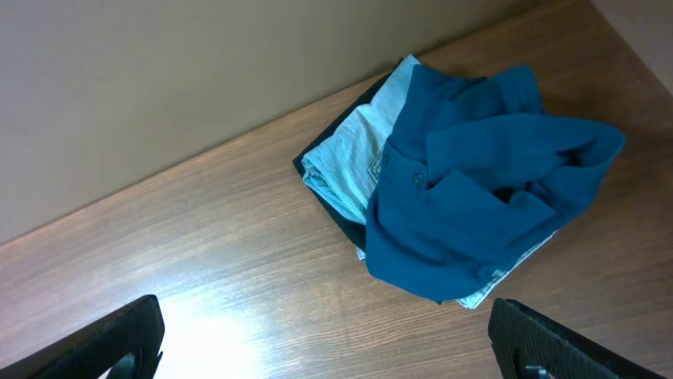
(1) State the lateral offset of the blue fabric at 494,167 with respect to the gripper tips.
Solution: Right 152 millimeters.
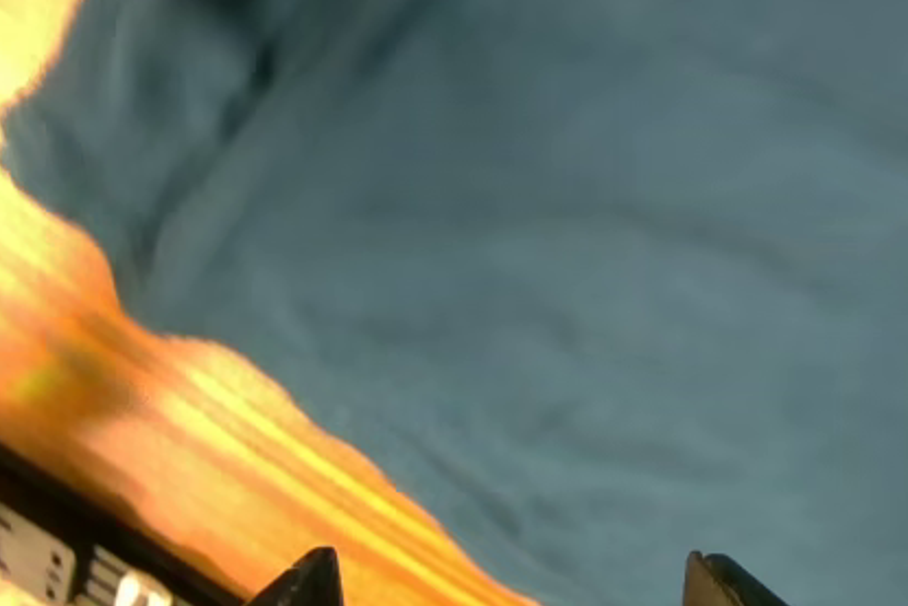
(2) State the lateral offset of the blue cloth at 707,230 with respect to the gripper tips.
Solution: Right 52 millimeters.
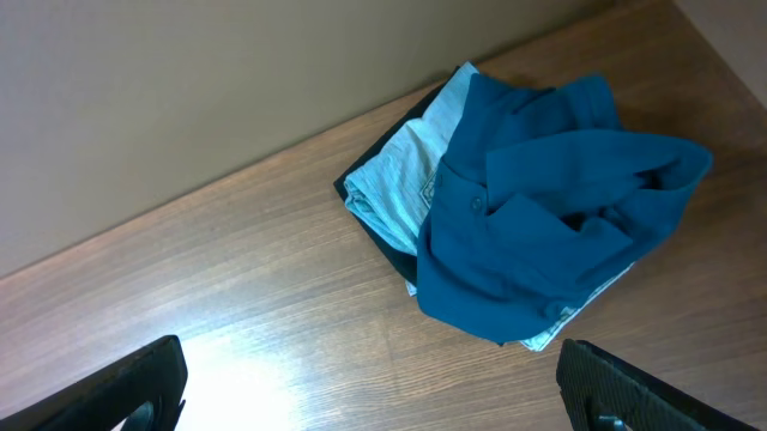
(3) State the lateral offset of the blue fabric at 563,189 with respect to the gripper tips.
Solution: Right 152 millimeters.
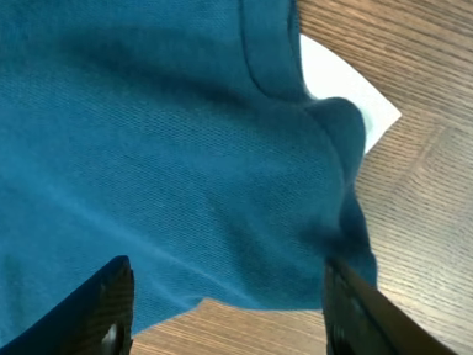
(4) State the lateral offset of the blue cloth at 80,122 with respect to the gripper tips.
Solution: Left 57 millimeters.
